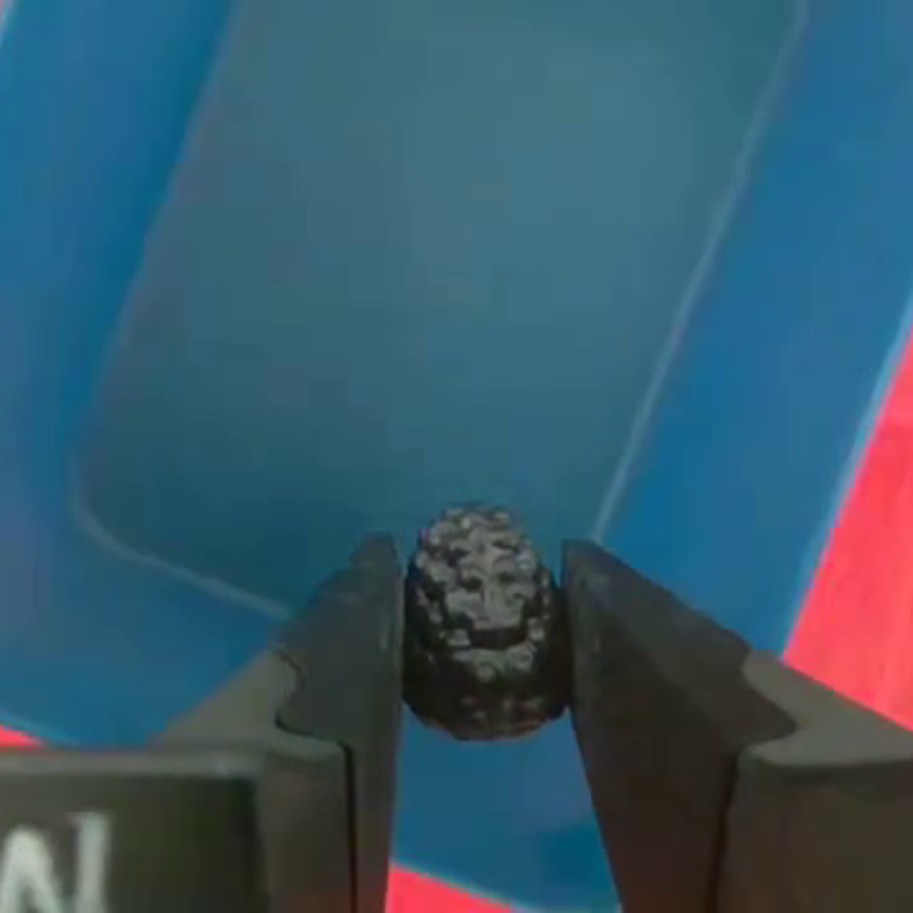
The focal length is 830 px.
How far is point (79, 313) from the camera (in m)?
0.16
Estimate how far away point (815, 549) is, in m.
0.11
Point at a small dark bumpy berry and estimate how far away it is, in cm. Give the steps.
Position in the image: (483, 630)
Edges: (486, 508), (486, 739)
Apparent size = 739 - 508 = 231 px
Actual size ≈ 2.8 cm
Distance from the camera = focal length * actual size / apparent size = 830 * 2.8 / 231 = 10.1 cm
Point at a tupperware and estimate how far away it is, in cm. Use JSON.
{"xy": [414, 282], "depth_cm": 17.2}
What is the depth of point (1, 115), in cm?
10.8
